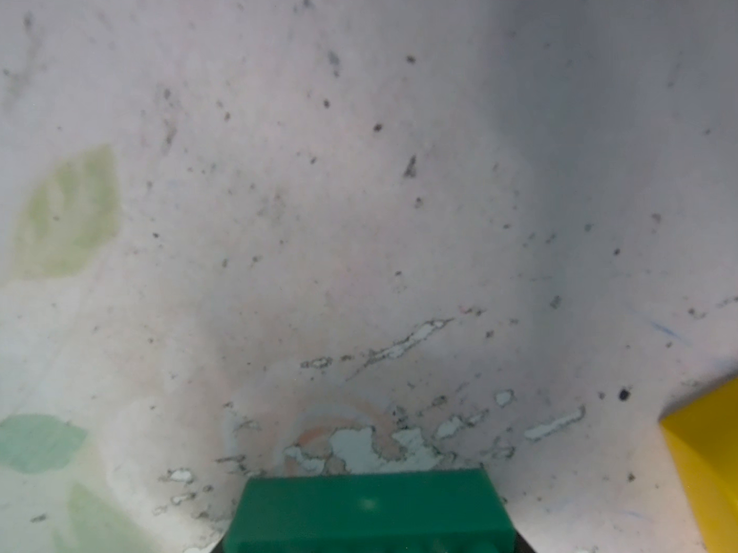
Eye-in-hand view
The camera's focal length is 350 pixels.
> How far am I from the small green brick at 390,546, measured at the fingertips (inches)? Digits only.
0.9
